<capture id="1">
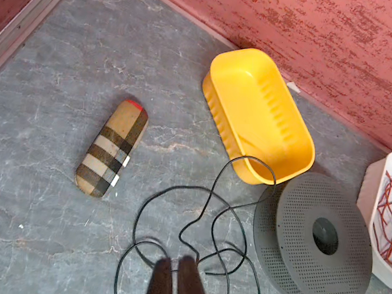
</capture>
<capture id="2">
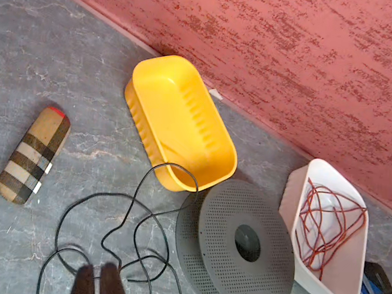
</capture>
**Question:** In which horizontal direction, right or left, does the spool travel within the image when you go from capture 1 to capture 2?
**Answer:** left

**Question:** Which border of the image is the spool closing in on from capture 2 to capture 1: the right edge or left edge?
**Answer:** right edge

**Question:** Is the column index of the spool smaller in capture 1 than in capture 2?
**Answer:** no

